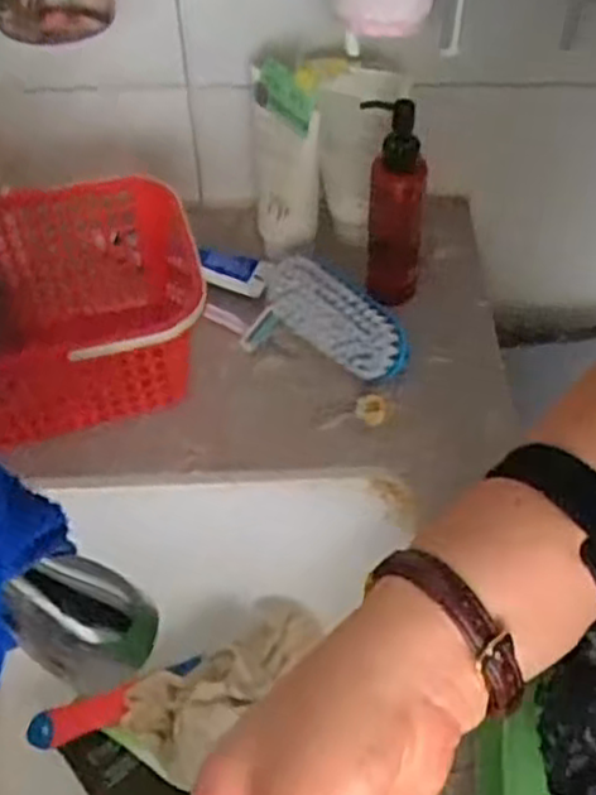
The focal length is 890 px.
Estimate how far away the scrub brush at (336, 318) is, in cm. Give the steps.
Edges: (264, 267), (406, 367)
True size parallel to the image plane ≈ 13.3 cm
Size in pixels = √((406 - 264)² + (367 - 267)²) = 174 px
Distance = focal length · true size / size in pixels = 890 · 13.3 / 174 = 68.0 cm
